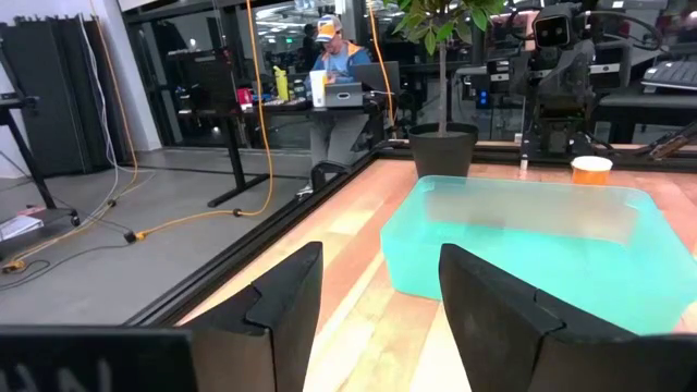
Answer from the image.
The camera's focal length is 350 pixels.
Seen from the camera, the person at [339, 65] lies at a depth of two hundred forty-four centimetres.
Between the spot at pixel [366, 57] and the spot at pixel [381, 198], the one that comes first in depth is the spot at pixel [381, 198].
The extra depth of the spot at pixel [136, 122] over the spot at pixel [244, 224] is two hundred twenty-one centimetres.
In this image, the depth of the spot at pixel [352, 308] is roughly thirty-five centimetres.
